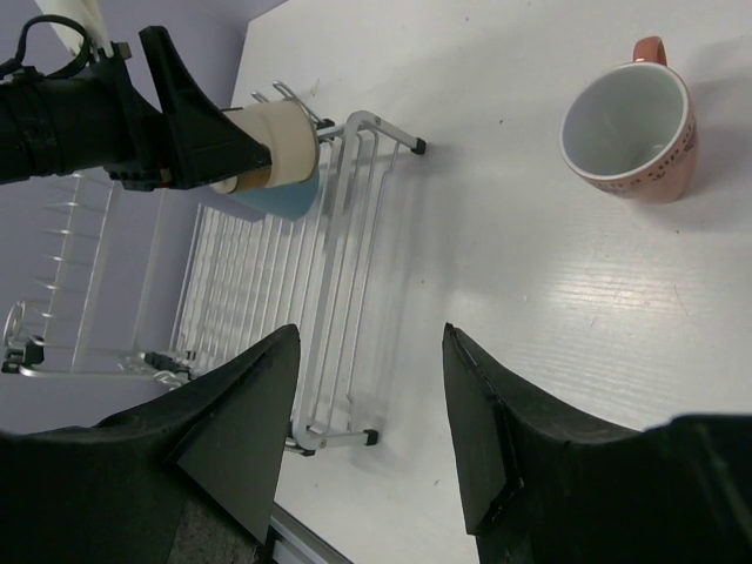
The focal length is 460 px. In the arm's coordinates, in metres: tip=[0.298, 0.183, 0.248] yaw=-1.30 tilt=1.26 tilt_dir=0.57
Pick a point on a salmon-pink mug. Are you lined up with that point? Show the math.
Salmon-pink mug: at (628, 138)
Spot straight below the gripper: (617, 372)
Error right in the picture ~ 0.035 m
Error up in the picture ~ 0.150 m
Picture right, in the arm's axes = (cos(yaw), sin(yaw)) = (cos(-1.30), sin(-1.30)) = (0.267, -0.964)
Picture up, in the arm's axes = (-sin(yaw), cos(yaw)) = (0.964, 0.267)
Move = error right * picture right + error up * picture up = 0.035 * (0.267, -0.964) + 0.150 * (0.964, 0.267) = (0.154, 0.006) m
Goal = tip + move = (0.298, 0.183) + (0.154, 0.006) = (0.452, 0.189) m
Distance to move = sqrt(0.154**2 + 0.006**2) = 0.154 m
Lined up (within 0.02 m)? 0.154 >= 0.02, so no
